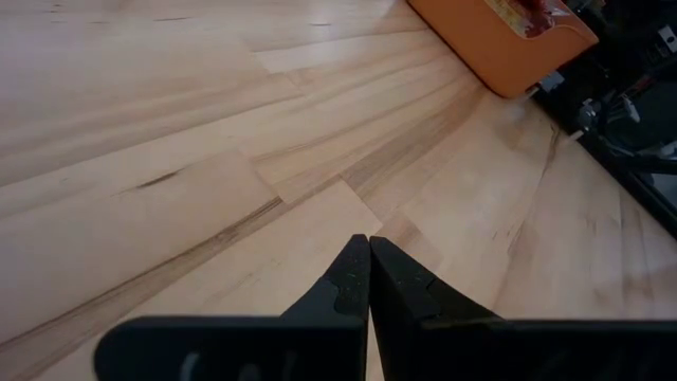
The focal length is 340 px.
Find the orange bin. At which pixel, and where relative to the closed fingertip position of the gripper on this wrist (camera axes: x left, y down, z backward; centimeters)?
[497, 53], offset (-20.5, -21.1, -35.6)

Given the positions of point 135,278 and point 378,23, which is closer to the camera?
point 135,278

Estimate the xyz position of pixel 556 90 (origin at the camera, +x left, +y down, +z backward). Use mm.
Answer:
(-382, -182, -599)

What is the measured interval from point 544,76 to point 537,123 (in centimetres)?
8.6

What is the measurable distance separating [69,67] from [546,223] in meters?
0.406

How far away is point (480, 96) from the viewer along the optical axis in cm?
46.3

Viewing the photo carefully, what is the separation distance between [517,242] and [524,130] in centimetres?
24.4

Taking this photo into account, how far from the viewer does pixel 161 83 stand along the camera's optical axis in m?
0.193

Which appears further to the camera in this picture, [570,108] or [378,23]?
[570,108]

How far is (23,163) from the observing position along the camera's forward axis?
5.32 inches

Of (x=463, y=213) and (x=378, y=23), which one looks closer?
(x=463, y=213)

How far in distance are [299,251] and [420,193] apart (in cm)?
12.4

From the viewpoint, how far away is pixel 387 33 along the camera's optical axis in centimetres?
41.6

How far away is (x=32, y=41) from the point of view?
166 mm

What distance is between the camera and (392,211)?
0.778 feet

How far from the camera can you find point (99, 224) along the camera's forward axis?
0.137m

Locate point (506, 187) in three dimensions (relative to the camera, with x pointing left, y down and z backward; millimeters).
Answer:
(-170, -6, -350)

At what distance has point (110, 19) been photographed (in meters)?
0.199
